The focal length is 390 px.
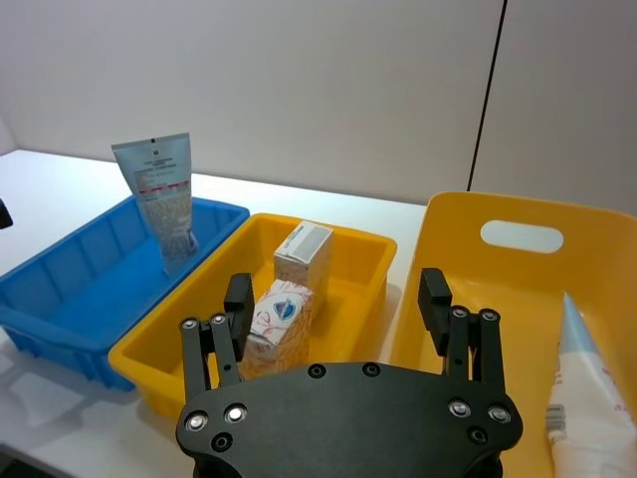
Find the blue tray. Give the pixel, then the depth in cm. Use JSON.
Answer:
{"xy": [70, 284], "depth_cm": 45.6}

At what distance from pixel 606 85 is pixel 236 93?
0.50m

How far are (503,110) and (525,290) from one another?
0.770 ft

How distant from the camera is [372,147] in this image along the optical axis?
603 mm

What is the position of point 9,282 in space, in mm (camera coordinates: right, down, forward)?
(-314, 45, 391)

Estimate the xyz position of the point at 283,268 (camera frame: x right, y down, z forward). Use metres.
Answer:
(-0.034, 0.028, 0.357)

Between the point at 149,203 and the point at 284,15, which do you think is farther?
the point at 284,15

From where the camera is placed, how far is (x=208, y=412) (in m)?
0.11

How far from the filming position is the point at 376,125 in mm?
581

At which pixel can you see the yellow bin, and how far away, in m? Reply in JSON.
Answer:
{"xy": [518, 289], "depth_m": 0.449}

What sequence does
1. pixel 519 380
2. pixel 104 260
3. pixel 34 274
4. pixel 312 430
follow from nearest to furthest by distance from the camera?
pixel 312 430, pixel 519 380, pixel 34 274, pixel 104 260

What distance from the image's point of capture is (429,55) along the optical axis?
0.50 meters

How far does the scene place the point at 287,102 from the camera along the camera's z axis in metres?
0.60

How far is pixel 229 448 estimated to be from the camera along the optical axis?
101 millimetres

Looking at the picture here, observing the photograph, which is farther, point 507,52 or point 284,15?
point 284,15

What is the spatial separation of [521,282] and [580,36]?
0.28 meters

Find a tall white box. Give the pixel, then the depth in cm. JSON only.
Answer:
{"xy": [304, 254], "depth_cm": 35.2}

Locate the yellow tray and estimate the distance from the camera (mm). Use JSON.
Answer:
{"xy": [373, 246], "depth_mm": 432}

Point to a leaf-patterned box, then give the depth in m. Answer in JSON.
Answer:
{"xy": [274, 315], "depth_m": 0.283}

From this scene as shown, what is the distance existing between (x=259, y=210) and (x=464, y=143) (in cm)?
32.1

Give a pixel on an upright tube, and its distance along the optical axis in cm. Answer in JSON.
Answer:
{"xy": [161, 194], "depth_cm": 39.5}

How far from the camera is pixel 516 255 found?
433 millimetres

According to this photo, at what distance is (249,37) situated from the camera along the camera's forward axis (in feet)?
1.83
